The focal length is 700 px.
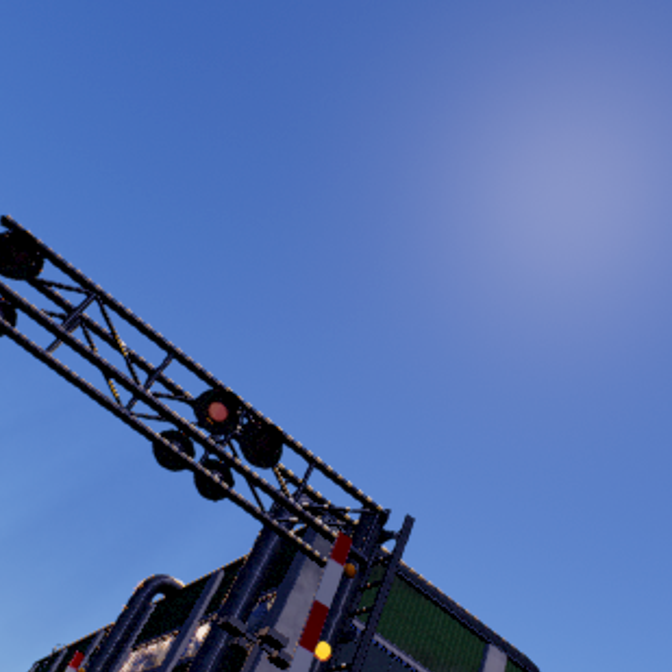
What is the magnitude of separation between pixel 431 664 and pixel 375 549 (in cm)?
1390

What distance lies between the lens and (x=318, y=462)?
10874 millimetres

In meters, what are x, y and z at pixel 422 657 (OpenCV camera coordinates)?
(2.97, 11.29, 22.89)

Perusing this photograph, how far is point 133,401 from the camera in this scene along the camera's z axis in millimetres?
10501

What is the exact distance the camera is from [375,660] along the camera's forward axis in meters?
22.0

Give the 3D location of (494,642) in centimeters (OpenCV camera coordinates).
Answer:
(614, 1218, 2589)

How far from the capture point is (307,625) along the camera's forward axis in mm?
8433

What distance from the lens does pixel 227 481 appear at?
36.8ft

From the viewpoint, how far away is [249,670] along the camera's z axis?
767 inches

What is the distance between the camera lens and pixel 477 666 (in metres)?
24.0

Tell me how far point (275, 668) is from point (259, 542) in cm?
419

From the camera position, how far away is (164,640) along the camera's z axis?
2947 cm

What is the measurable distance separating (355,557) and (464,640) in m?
16.4

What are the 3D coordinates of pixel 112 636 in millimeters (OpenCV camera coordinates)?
(-10348, 14225, 31127)

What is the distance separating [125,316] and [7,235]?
187cm

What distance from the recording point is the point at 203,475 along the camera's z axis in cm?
1053

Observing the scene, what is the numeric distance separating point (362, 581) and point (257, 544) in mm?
12117
